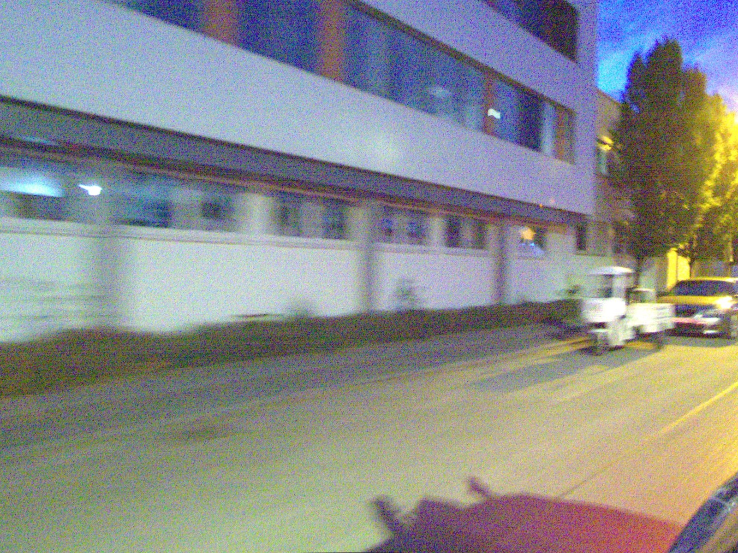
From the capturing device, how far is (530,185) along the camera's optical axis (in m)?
14.3

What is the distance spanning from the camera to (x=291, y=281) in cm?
975

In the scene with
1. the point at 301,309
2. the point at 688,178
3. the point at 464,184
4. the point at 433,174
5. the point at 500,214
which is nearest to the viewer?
the point at 301,309

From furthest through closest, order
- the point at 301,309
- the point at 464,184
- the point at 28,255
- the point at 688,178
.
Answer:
1. the point at 688,178
2. the point at 464,184
3. the point at 301,309
4. the point at 28,255

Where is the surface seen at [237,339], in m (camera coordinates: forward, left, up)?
(7.00, 2.02, -0.94)

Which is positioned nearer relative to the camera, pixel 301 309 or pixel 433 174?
pixel 301 309

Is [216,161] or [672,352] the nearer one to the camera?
[216,161]

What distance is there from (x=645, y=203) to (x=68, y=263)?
63.0ft

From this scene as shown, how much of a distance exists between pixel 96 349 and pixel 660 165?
63.5 feet

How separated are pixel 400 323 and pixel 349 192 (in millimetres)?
3433

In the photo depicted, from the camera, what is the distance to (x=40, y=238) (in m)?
6.80

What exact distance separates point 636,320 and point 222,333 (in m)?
8.02

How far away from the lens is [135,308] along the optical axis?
304 inches

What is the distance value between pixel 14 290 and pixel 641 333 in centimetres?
1152

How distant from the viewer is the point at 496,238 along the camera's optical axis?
1482cm

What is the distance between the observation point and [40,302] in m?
6.81

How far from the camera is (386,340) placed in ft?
29.0

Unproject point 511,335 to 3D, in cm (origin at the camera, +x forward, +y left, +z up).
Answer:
(1057, -324, -130)

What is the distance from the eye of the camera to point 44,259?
22.4 feet

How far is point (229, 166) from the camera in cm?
796

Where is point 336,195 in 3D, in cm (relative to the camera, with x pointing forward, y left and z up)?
(1067, 75, 183)

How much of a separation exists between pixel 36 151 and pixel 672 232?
2006cm

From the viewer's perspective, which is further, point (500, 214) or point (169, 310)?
point (500, 214)
